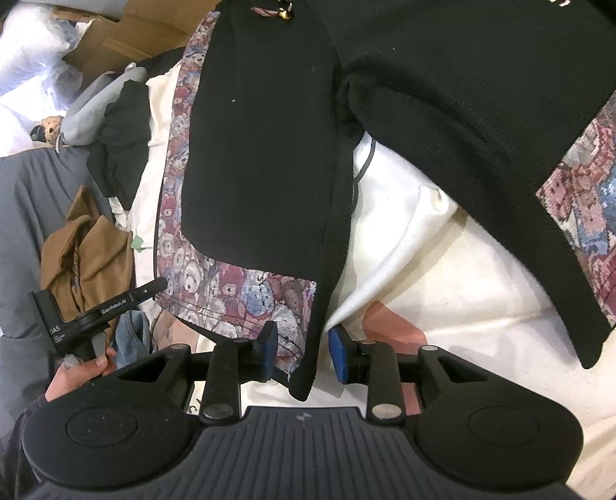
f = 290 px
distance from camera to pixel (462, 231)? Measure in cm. 12.2 centimeters
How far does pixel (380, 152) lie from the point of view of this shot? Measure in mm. 152 millimeters
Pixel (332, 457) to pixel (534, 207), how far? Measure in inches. 4.4 inches
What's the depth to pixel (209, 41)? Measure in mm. 333 millimeters
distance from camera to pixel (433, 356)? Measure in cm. 8.5 centimeters
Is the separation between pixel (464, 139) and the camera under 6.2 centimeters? no
